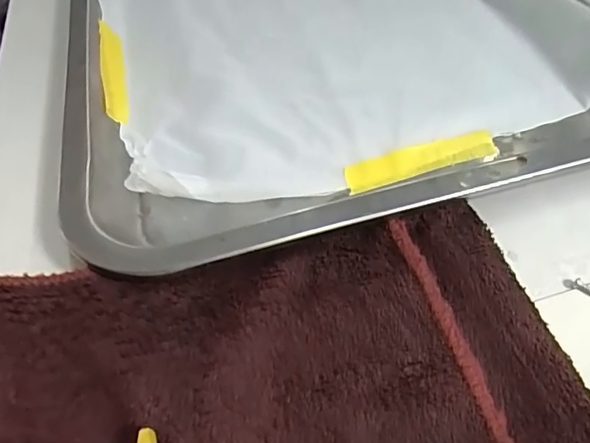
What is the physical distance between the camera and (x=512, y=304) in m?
0.16

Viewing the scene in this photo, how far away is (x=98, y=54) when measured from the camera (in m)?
0.27

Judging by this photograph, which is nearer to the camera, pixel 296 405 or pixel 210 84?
pixel 296 405

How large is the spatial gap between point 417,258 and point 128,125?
0.15 meters

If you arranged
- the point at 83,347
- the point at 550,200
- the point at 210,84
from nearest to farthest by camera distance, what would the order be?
the point at 83,347
the point at 550,200
the point at 210,84

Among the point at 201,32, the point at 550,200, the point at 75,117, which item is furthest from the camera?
the point at 201,32

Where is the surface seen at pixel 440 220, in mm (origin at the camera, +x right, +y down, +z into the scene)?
(56, 0, 186)

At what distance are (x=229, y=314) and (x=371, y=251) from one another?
0.05 metres

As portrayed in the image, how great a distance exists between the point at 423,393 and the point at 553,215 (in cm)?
9.8

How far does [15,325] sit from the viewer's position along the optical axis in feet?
0.54

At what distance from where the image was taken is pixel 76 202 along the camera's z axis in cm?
19.3

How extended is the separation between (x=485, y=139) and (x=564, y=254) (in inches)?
2.70

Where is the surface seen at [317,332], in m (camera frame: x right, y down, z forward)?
(0.007, 0.037, 0.162)

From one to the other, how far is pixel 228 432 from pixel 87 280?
7.5cm

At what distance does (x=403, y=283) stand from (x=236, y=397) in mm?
64

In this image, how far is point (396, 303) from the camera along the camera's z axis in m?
0.16

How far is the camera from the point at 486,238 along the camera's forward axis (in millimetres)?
177

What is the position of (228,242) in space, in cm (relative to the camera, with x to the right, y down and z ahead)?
(-2.3, 0.7, 17.3)

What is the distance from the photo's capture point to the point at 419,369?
14.9cm

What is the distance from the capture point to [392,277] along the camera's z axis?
164mm

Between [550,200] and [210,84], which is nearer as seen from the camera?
[550,200]

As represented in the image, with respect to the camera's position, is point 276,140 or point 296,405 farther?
point 276,140

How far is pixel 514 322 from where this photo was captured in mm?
151
